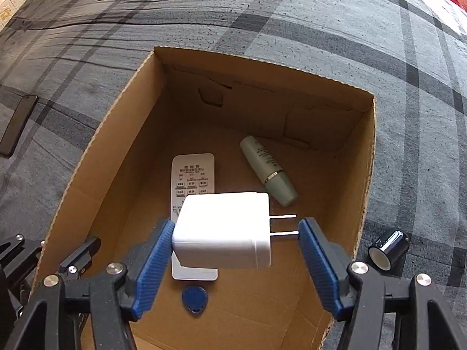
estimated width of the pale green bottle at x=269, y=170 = 2.6 cm
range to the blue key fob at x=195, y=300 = 20.8 cm
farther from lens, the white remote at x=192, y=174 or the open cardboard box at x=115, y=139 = the white remote
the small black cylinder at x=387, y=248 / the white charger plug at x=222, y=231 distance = 18.8 cm
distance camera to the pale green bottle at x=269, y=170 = 24.2 cm
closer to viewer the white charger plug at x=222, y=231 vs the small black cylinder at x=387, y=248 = the white charger plug
